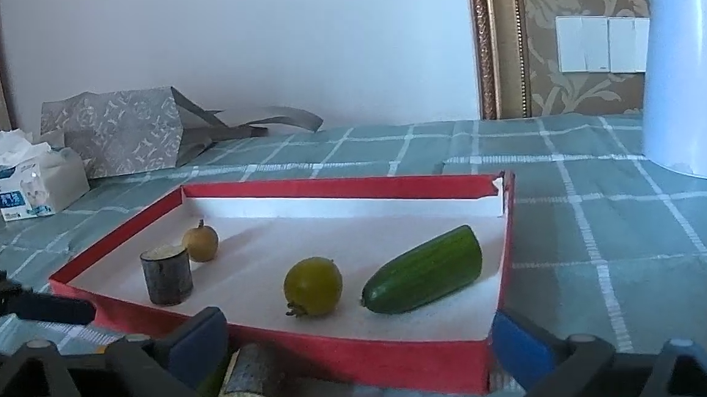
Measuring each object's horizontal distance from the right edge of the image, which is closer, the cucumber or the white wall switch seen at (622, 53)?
The white wall switch
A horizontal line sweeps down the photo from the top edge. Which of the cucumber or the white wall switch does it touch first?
The white wall switch
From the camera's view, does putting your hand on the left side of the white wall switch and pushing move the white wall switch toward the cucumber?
No
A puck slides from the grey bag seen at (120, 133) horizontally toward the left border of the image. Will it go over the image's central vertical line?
No
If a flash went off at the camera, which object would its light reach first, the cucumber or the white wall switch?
The cucumber
